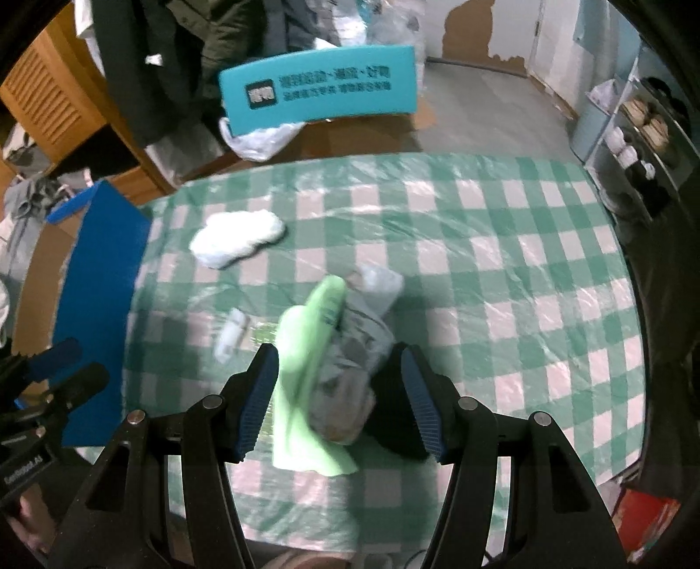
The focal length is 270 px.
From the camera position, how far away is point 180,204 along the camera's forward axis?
0.974 feet

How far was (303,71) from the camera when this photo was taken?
13.67 inches

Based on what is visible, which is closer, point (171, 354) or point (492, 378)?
point (492, 378)

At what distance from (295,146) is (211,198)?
0.854ft

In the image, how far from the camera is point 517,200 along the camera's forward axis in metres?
0.25

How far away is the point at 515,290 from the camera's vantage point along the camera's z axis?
228 millimetres

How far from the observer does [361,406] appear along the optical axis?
0.559 ft

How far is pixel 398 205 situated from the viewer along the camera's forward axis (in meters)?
0.27

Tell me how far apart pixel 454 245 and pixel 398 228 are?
6.0 cm

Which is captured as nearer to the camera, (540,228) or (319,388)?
(319,388)

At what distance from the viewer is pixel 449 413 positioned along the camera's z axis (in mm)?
71

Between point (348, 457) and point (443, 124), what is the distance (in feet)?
3.45

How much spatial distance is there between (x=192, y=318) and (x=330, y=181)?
0.685ft

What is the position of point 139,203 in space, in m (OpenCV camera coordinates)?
(-0.752, -0.300, 0.785)

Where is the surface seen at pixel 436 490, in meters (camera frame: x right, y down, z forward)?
(0.081, 0.171, 0.163)

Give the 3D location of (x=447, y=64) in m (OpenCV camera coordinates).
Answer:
(0.614, -1.234, 1.053)

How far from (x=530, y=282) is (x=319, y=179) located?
0.25 meters

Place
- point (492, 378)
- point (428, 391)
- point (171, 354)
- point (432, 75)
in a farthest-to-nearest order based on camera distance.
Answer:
point (432, 75) → point (171, 354) → point (492, 378) → point (428, 391)

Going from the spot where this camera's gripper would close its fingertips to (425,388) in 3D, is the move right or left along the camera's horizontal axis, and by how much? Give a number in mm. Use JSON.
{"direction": "right", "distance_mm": 29}

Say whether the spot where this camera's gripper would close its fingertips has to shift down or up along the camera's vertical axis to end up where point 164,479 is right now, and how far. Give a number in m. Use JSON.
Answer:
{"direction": "down", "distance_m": 0.023}

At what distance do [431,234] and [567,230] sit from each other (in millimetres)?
180

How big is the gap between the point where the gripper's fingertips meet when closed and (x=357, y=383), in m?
0.06

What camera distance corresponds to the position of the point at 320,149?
50.2 cm

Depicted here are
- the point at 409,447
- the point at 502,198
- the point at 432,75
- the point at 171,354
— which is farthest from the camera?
the point at 432,75

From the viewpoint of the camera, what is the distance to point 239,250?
0.25 m

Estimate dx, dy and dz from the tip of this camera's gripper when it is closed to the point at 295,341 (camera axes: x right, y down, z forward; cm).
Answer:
(-3.7, 1.1, 8.9)
